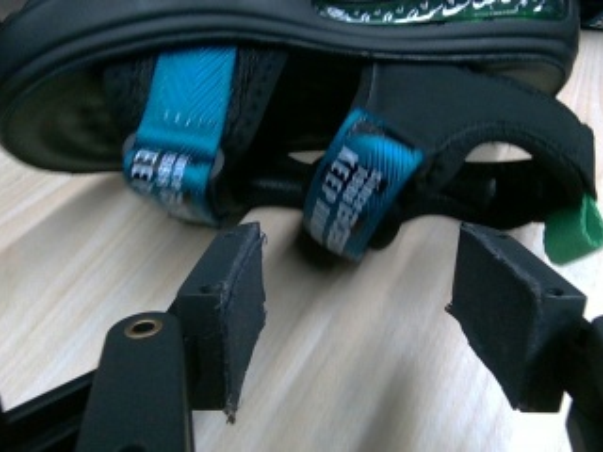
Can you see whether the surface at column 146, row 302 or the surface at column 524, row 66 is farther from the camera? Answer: surface at column 146, row 302
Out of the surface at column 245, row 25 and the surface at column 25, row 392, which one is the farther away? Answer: surface at column 25, row 392
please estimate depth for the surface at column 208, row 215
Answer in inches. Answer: 4.9
